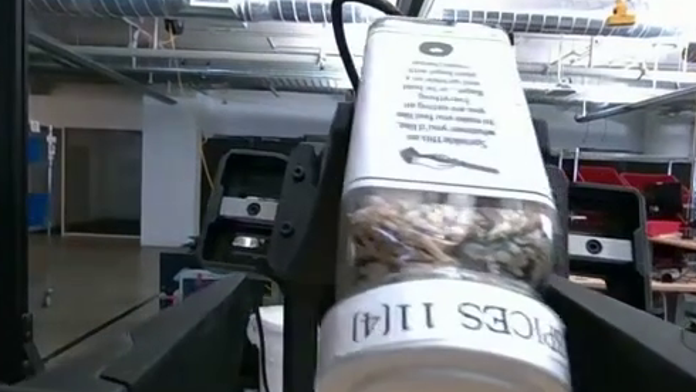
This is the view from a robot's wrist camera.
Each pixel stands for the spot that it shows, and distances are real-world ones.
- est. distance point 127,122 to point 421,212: 5.87 m.
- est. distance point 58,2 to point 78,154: 2.20 m.
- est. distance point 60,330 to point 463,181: 4.20 m.
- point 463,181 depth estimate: 0.10 m.
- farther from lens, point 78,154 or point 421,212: Point 78,154.
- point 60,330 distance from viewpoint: 3.48 m.
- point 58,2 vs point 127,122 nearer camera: Point 58,2.
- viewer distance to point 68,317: 3.71 m.
